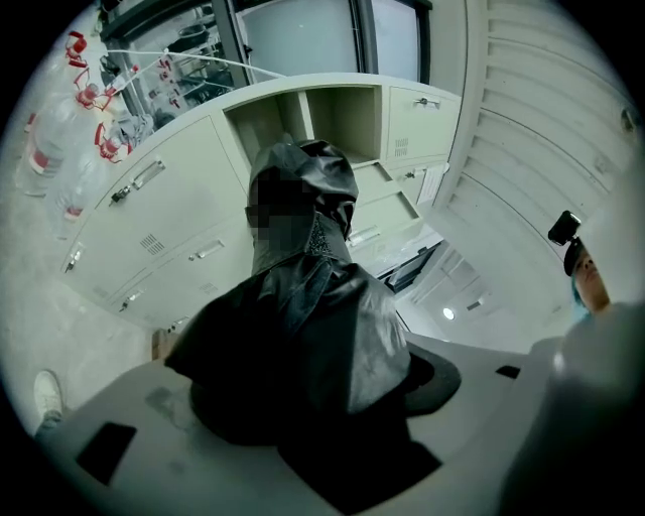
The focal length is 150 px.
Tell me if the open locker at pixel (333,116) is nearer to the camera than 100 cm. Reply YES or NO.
YES.
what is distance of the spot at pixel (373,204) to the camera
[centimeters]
42.1
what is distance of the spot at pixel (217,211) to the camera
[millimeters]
357
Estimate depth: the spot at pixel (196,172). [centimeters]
26.6
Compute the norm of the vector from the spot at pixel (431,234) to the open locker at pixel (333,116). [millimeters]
2664
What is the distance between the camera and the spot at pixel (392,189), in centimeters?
42.4
